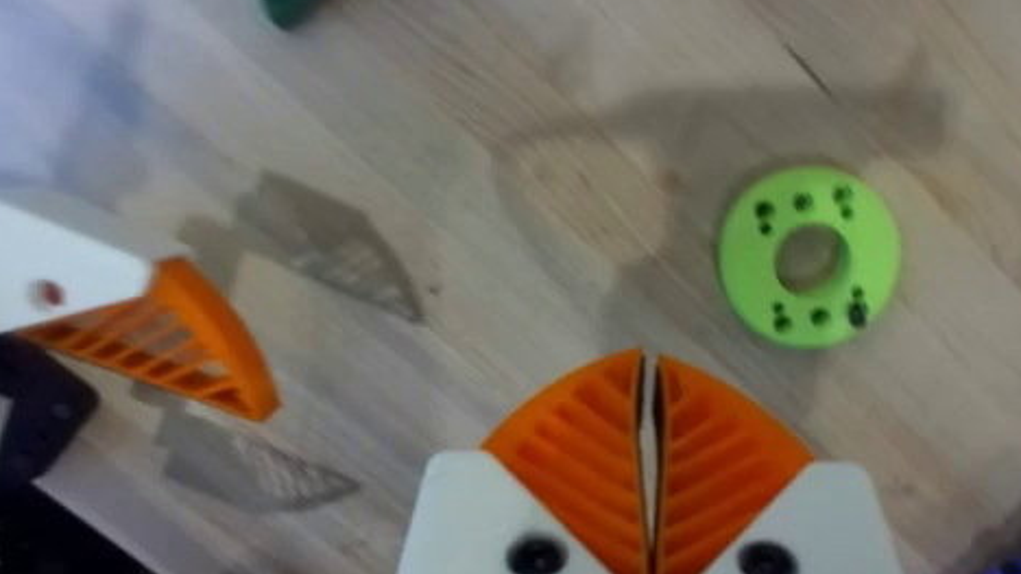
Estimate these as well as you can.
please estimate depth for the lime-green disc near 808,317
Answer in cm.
I'd estimate 40.4 centimetres.
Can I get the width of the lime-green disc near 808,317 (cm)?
It's about 8.9 centimetres across.
